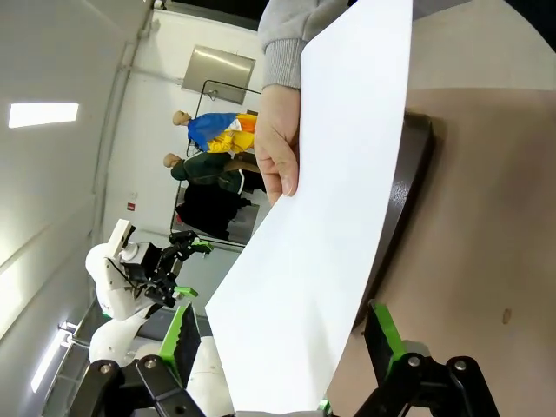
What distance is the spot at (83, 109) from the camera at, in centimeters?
272.9 cm, roughly.
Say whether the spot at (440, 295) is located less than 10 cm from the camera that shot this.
no
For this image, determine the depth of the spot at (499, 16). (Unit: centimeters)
Depth: 105.4 cm.
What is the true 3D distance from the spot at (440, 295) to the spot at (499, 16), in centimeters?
Looks like 156.9 cm.
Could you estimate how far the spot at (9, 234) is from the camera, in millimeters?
Looks like 1805 mm.
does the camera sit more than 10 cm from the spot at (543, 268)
yes
